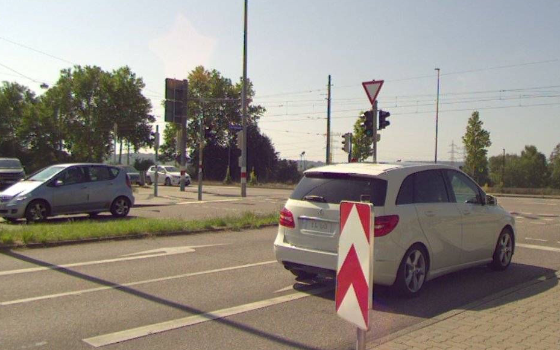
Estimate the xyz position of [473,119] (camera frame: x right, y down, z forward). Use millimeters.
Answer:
(19855, -5501, 60321)

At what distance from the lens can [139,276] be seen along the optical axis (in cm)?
771

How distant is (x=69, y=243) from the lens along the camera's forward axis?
33.7 ft

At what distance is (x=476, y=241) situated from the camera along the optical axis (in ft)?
26.7

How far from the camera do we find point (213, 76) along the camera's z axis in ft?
252

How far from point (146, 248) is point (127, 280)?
251 centimetres

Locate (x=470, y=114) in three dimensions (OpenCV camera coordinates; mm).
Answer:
(19578, -5926, 60542)

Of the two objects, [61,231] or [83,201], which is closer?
[61,231]

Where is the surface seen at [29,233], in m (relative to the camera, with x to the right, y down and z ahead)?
(-4.24, 0.95, 10.17)

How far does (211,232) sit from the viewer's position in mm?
12242

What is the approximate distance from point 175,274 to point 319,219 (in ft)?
7.18

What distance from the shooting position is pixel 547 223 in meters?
15.6

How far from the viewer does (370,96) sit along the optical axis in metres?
18.8

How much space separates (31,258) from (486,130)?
56670 mm

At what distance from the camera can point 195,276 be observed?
7.73 m

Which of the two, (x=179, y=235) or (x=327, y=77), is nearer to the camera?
(x=179, y=235)

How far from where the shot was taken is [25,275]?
7.58m

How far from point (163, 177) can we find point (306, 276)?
37374mm

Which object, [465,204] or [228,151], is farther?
[228,151]

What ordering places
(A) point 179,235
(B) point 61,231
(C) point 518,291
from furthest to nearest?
1. (A) point 179,235
2. (B) point 61,231
3. (C) point 518,291

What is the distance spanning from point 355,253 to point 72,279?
4736 mm

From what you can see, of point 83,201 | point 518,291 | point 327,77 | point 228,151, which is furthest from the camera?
point 228,151

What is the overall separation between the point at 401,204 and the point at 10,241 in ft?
21.6
